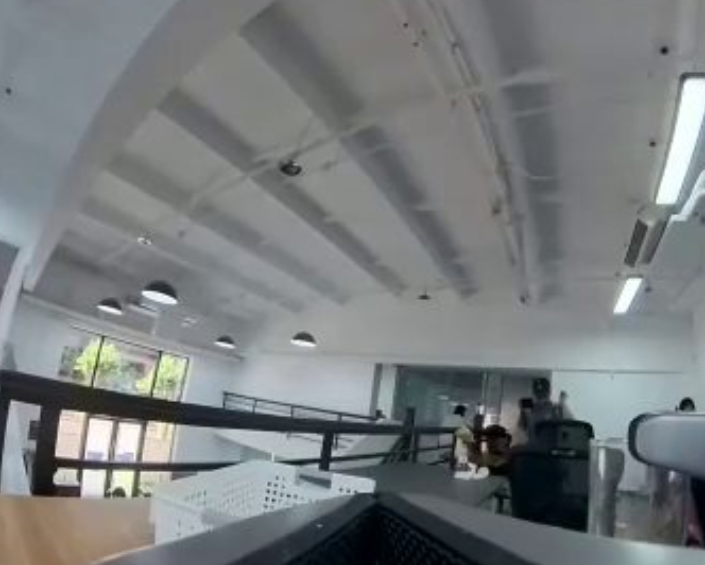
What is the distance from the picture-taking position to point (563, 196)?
10.111ft

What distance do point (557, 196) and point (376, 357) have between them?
4507 millimetres

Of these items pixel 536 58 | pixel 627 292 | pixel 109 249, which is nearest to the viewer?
pixel 536 58

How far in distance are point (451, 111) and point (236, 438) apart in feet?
27.01

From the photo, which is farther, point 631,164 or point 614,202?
point 614,202

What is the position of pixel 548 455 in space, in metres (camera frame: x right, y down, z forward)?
(0.880, 0.749, 1.145)

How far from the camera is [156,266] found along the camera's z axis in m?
6.15

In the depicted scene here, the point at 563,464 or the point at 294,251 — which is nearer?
the point at 563,464

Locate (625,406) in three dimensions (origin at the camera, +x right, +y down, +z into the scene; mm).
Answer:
(4521, 1890, 3995)

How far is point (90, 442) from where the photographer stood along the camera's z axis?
223.58 inches

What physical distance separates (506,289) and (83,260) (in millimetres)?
8542

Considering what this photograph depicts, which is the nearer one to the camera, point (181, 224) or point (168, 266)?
point (181, 224)

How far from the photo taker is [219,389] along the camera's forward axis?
7030mm

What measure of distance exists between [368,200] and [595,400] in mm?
4868

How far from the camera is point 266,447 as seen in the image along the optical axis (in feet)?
23.18

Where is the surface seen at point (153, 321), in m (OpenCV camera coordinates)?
(-4.425, 0.747, 6.578)

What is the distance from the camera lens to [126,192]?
437.8 cm

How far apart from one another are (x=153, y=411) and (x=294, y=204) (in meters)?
3.79

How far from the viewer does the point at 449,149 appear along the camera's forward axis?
3.12 metres

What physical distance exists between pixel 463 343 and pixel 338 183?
12.138 ft

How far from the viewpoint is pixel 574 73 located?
6.156ft

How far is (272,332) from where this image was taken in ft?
25.31

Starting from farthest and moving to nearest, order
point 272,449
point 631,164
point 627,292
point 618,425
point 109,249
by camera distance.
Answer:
point 272,449 → point 109,249 → point 618,425 → point 627,292 → point 631,164
